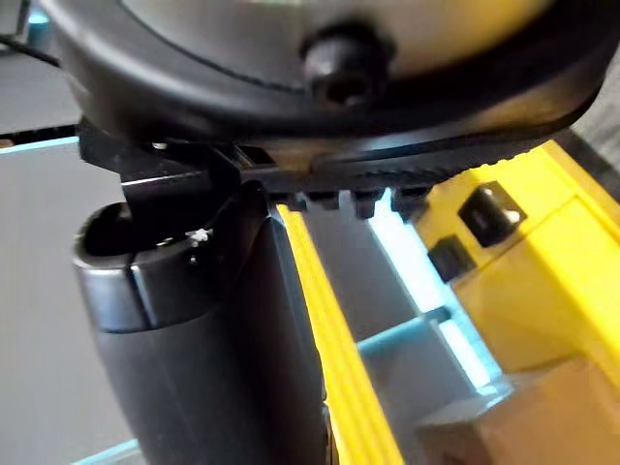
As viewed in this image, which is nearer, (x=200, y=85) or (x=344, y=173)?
(x=200, y=85)

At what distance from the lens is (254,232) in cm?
6.1

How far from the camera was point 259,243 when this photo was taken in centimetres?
6.2

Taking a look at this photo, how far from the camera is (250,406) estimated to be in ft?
0.199

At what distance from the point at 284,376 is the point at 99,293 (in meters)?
0.040

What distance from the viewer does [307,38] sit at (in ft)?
0.150

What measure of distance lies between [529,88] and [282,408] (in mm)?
81

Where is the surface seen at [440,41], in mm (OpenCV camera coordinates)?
(20, -32, 47)

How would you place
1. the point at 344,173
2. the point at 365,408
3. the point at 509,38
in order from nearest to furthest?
the point at 509,38 < the point at 344,173 < the point at 365,408

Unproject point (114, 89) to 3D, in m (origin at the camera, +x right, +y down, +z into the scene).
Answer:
(-0.036, -0.027, 0.052)

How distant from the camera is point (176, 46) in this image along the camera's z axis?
0.047 metres

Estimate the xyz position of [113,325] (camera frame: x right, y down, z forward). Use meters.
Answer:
(-0.035, 0.015, 0.050)

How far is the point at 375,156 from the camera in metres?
0.066

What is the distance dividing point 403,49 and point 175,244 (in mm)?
49

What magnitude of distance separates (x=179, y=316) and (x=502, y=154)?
0.076 m

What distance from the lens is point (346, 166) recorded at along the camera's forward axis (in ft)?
0.233

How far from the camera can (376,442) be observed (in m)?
0.246

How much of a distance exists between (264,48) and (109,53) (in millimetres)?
26

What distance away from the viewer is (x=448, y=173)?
7.5 centimetres

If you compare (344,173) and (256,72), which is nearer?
(256,72)

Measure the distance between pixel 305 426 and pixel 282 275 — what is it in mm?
40

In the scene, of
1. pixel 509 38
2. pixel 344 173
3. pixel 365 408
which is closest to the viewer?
pixel 509 38
